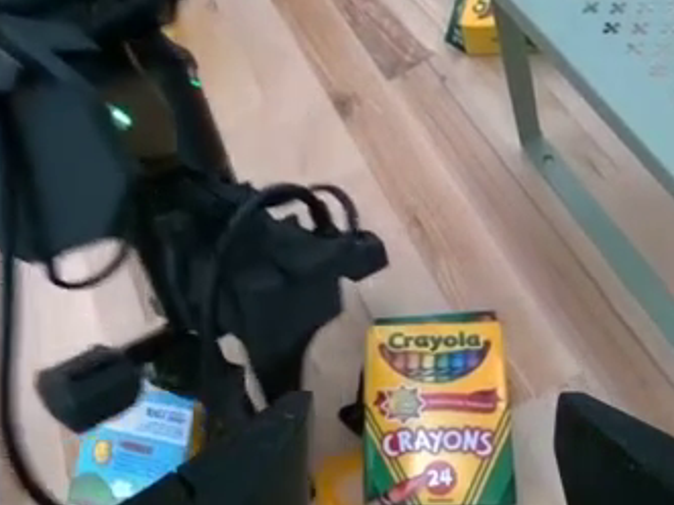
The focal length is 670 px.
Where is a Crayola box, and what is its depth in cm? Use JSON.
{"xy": [438, 424], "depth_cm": 32.7}
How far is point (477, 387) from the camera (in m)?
0.336
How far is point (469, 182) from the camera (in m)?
0.430
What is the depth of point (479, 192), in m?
0.424
